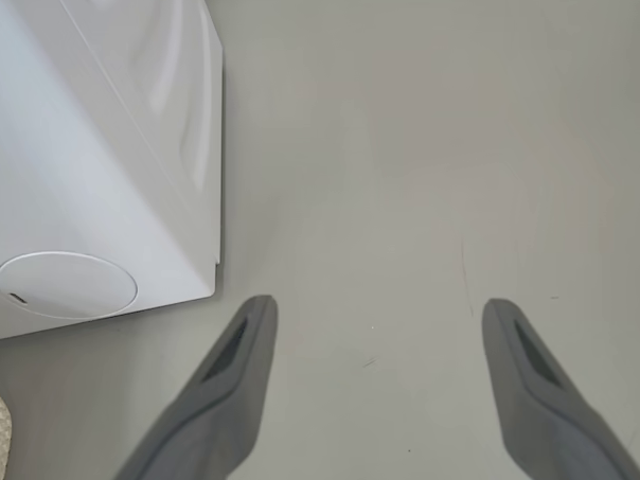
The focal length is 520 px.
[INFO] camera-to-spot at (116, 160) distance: 345 millimeters
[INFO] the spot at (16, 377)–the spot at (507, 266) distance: 462 millimeters
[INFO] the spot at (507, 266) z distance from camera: 461 millimeters
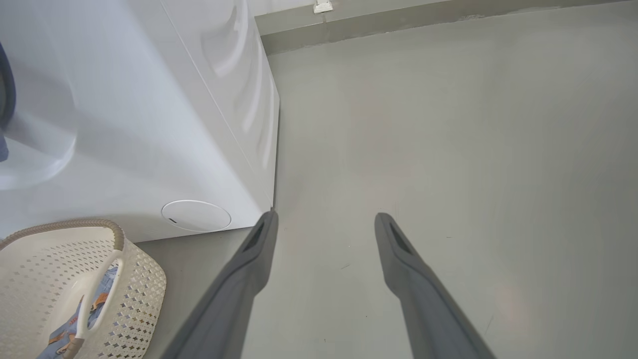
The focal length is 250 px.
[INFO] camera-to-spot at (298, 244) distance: 427 millimeters
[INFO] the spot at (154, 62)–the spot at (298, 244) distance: 325 millimeters
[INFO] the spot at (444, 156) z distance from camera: 488 millimeters
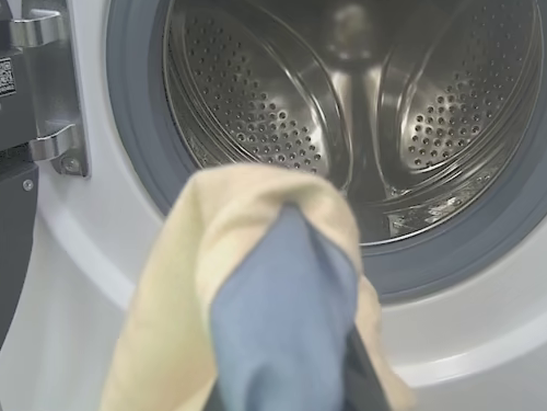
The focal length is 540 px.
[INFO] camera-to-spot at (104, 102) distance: 368 millimeters
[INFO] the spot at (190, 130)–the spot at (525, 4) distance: 248 millimeters
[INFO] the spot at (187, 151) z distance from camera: 413 millimeters
